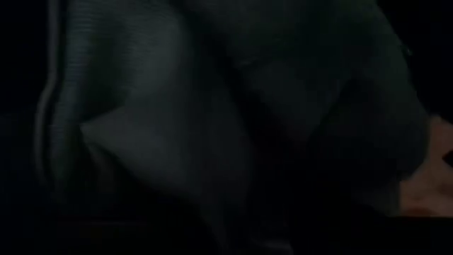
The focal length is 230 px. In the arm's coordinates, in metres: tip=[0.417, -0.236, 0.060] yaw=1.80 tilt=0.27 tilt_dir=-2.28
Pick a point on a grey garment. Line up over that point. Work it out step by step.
Grey garment: pixel (230, 98)
Going straight down, the gripper lands at: (249, 167)
Gap right in the picture ≈ -0.009 m
Gap up in the picture ≈ 0.033 m
Picture right, in the arm's axes = (cos(yaw), sin(yaw)) = (cos(1.80), sin(1.80)) = (-0.227, 0.974)
Picture up, in the arm's axes = (-sin(yaw), cos(yaw)) = (-0.974, -0.227)
Move = gap right * picture right + gap up * picture up = -0.009 * (-0.227, 0.974) + 0.033 * (-0.974, -0.227) = (-0.030, -0.016) m
Goal = tip + move = (0.417, -0.236) + (-0.030, -0.016) = (0.387, -0.252) m
Length of the move = sqrt((-0.030)^2 + (-0.016)^2) = 0.034 m
Lined up before the move (within 0.02 m)? 0.034 >= 0.02, so no
